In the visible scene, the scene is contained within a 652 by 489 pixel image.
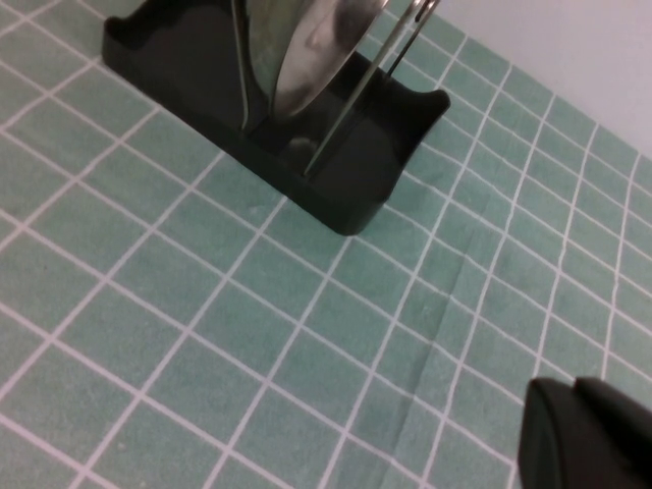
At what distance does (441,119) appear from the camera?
1.597 feet

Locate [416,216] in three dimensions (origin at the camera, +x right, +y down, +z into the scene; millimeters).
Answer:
(62, -28, 418)

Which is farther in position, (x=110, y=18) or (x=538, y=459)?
(x=110, y=18)

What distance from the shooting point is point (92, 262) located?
0.31 metres

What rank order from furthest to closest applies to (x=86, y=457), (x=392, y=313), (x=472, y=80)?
(x=472, y=80) → (x=392, y=313) → (x=86, y=457)

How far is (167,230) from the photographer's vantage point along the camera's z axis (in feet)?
1.10

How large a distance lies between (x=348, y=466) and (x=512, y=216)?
0.24 metres

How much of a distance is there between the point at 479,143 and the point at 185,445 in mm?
328

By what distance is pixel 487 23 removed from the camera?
0.55 m

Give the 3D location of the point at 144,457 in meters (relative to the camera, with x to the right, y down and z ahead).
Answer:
(-0.079, 0.088, 0.273)

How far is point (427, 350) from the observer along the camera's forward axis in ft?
1.19

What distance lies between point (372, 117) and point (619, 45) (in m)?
0.23

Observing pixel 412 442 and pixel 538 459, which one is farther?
pixel 412 442

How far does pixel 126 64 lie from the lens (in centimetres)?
37.3

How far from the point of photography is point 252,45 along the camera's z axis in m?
0.30

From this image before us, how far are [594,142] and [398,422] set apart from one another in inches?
13.96

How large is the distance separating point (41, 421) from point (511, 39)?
0.48 meters

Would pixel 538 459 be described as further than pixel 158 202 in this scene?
No

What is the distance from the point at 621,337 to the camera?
1.432 feet

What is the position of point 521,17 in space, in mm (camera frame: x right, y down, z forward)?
(169, -206, 535)

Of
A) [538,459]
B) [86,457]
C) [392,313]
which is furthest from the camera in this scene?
[392,313]

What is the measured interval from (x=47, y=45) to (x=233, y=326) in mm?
207

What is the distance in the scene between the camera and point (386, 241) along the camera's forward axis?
1.295 feet
